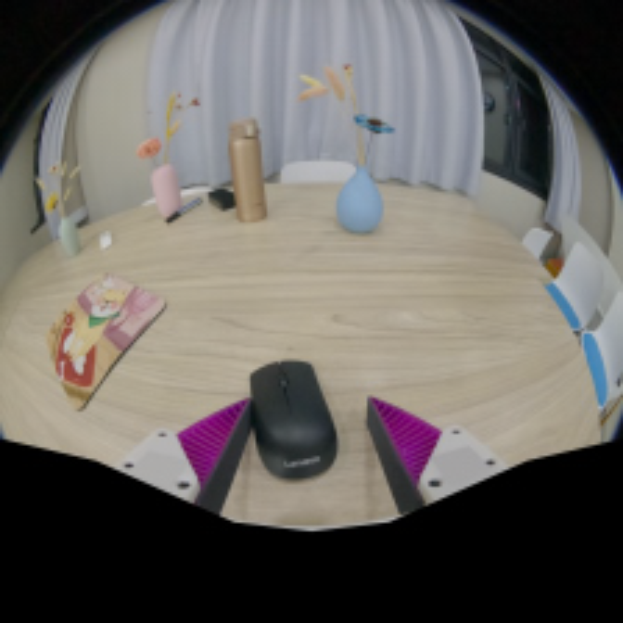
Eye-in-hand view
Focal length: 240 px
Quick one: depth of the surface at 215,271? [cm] 34.5 cm.
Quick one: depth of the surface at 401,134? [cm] 87.2 cm.
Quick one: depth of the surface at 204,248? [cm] 39.6 cm.
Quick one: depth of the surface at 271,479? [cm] 15.2 cm.
